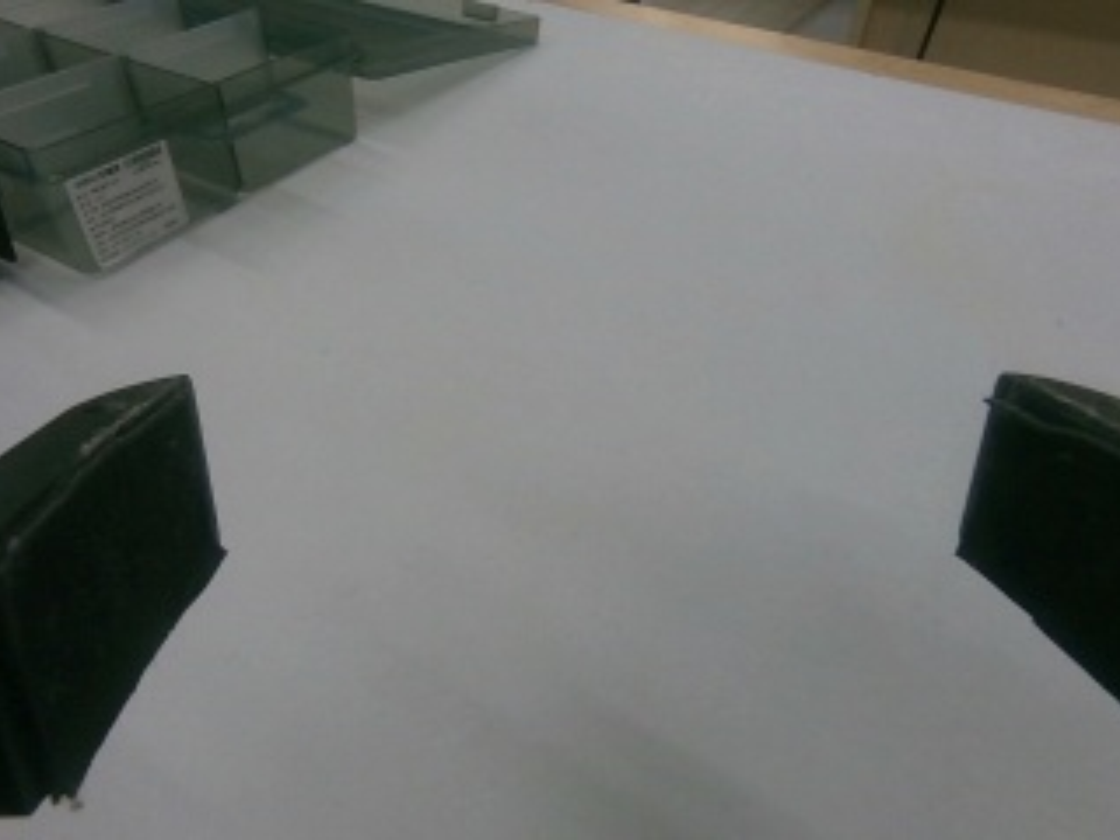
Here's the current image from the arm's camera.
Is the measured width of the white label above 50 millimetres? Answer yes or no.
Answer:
no
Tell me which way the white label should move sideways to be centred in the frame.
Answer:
right
